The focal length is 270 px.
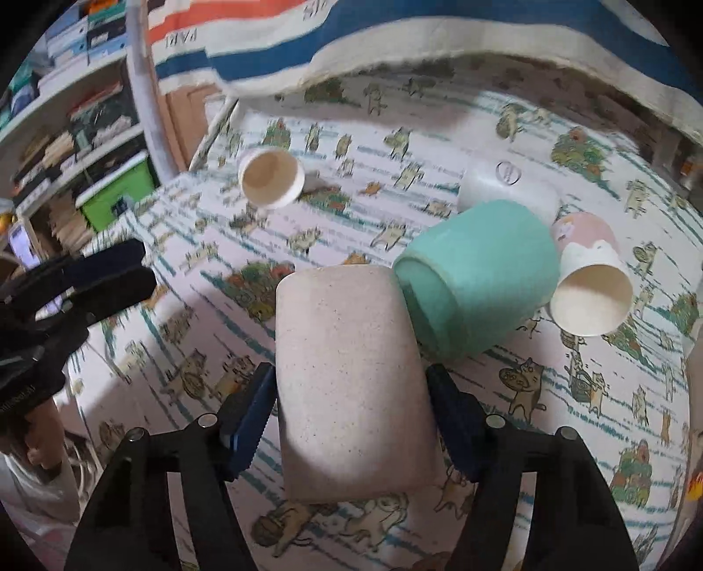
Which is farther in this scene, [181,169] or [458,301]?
[181,169]

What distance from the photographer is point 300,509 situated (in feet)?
0.40

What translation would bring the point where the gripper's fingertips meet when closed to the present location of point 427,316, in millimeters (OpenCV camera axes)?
(40, -26, 14)

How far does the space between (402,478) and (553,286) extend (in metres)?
0.15

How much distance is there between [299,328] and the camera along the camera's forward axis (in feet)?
0.36

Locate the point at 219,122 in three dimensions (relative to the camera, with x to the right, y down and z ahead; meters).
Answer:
(-0.279, -0.368, 0.433)

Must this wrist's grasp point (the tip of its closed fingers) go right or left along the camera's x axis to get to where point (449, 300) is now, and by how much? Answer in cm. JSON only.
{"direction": "right", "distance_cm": 4.8}

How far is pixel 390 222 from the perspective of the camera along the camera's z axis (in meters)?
0.29

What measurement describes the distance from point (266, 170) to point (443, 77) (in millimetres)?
267

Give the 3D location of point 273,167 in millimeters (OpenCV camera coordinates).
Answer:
(-95, -159, 295)

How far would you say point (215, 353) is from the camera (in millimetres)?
190

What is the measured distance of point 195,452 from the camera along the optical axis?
0.06m

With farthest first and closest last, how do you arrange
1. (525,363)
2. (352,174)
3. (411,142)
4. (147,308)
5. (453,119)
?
(352,174)
(411,142)
(453,119)
(147,308)
(525,363)

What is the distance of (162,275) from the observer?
0.827ft

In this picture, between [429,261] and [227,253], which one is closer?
[429,261]

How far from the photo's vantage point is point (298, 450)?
83 millimetres

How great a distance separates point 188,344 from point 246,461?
0.535 feet

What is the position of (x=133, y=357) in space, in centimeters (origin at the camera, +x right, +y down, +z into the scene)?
(-20.4, 5.7, 18.7)

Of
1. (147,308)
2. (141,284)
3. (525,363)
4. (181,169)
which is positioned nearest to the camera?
(141,284)

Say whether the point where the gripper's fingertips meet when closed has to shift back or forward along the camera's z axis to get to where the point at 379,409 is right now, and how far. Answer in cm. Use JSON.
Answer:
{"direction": "back", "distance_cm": 4.0}

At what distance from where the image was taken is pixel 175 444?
0.205 feet

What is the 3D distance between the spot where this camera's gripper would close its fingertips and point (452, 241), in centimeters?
8.7

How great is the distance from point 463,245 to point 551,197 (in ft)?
0.59

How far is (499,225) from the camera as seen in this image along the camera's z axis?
0.454ft

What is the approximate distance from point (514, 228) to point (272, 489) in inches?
8.47

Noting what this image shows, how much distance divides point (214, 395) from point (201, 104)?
1.46 meters

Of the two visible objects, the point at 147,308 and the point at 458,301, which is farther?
the point at 147,308
